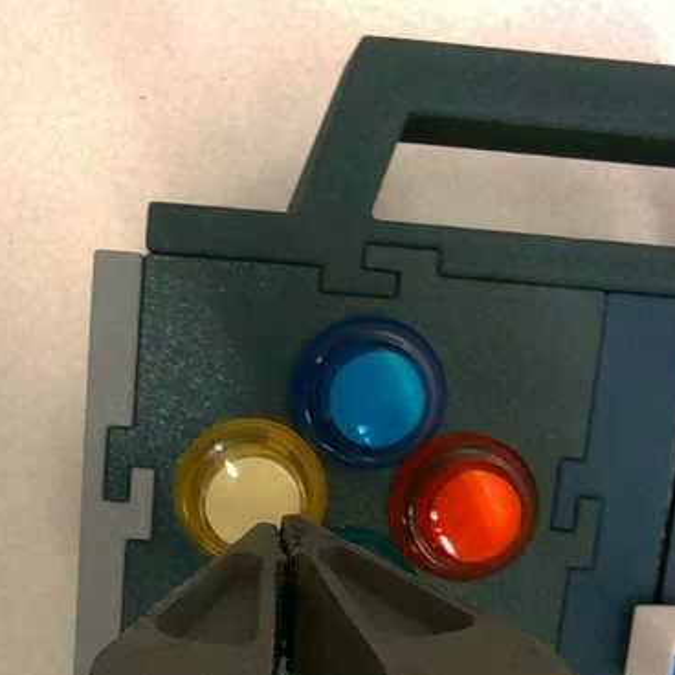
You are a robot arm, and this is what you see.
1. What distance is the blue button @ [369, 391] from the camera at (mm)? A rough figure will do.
The blue button @ [369, 391] is at a depth of 160 millimetres.
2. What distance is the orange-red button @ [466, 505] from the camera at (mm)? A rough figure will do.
The orange-red button @ [466, 505] is at a depth of 163 millimetres.
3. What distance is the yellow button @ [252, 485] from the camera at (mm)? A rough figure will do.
The yellow button @ [252, 485] is at a depth of 162 millimetres.
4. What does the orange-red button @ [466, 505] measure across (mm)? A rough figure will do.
The width of the orange-red button @ [466, 505] is 31 millimetres.
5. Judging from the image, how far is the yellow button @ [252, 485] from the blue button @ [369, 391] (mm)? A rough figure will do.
The blue button @ [369, 391] lies at a distance from the yellow button @ [252, 485] of about 31 millimetres.
